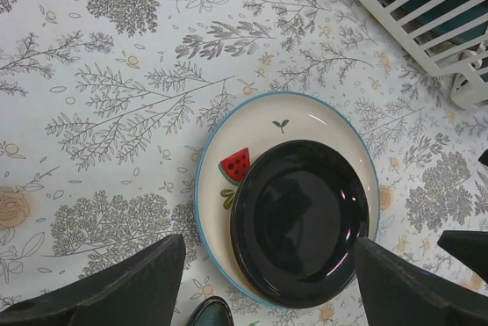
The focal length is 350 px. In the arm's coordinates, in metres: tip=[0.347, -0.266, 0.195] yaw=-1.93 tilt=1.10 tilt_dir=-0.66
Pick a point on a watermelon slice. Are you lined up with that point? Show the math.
Watermelon slice: pixel (234, 167)
Where the gripper would land if it went straight down: (170, 247)
Error right in the picture ~ 0.048 m
Error up in the picture ~ 0.072 m
Picture right, in the arm's axes = (cos(yaw), sin(yaw)) = (cos(-1.93), sin(-1.93)) = (-0.352, -0.936)
Picture up, in the arm's axes = (-sin(yaw), cos(yaw)) = (0.936, -0.352)
Move = error right * picture right + error up * picture up = 0.048 * (-0.352, -0.936) + 0.072 * (0.936, -0.352) = (0.050, -0.070) m
Goal = tip + move = (0.347, -0.266) + (0.050, -0.070) = (0.397, -0.336) m
Distance to move = sqrt(0.050**2 + (-0.070)**2) = 0.086 m
Lined up (within 0.02 m)? 0.086 >= 0.02, so no
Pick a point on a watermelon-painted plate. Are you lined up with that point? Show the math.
Watermelon-painted plate: pixel (273, 119)
Where the gripper would land if it went straight down: (170, 247)
Error right in the picture ~ 0.084 m
Error up in the picture ~ 0.122 m
Picture right, in the arm's axes = (cos(yaw), sin(yaw)) = (cos(-1.93), sin(-1.93)) = (-0.352, -0.936)
Picture up, in the arm's axes = (-sin(yaw), cos(yaw)) = (0.936, -0.352)
Move = error right * picture right + error up * picture up = 0.084 * (-0.352, -0.936) + 0.122 * (0.936, -0.352) = (0.085, -0.122) m
Goal = tip + move = (0.347, -0.266) + (0.085, -0.122) = (0.432, -0.388) m
Distance to move = sqrt(0.085**2 + (-0.122)**2) = 0.149 m
Lined up (within 0.02 m)? 0.149 >= 0.02, so no
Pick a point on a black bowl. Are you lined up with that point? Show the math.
Black bowl: pixel (300, 205)
Where the gripper would land if it went straight down: (170, 247)
Error right in the picture ~ 0.110 m
Error up in the picture ~ 0.041 m
Picture right, in the arm's axes = (cos(yaw), sin(yaw)) = (cos(-1.93), sin(-1.93)) = (-0.352, -0.936)
Picture up, in the arm's axes = (-sin(yaw), cos(yaw)) = (0.936, -0.352)
Move = error right * picture right + error up * picture up = 0.110 * (-0.352, -0.936) + 0.041 * (0.936, -0.352) = (0.000, -0.117) m
Goal = tip + move = (0.347, -0.266) + (0.000, -0.117) = (0.347, -0.383) m
Distance to move = sqrt(0.000**2 + (-0.117)**2) = 0.117 m
Lined up (within 0.02 m)? 0.117 >= 0.02, so no
